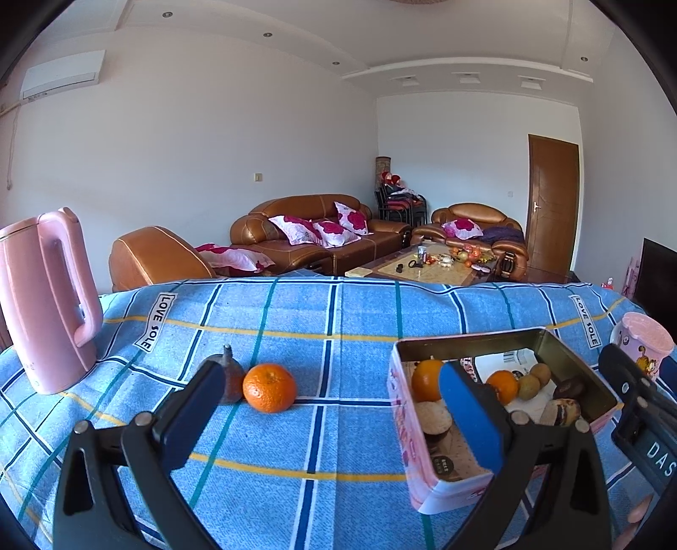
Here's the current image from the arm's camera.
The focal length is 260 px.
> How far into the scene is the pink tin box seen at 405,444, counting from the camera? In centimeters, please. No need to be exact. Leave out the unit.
15
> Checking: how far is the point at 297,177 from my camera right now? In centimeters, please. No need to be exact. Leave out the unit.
289
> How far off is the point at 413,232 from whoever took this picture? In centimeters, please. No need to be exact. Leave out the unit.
324
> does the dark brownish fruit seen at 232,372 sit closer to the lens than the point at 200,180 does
Yes
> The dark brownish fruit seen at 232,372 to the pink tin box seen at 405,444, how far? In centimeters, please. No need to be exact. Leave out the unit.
15
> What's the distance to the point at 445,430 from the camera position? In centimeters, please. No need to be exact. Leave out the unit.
15
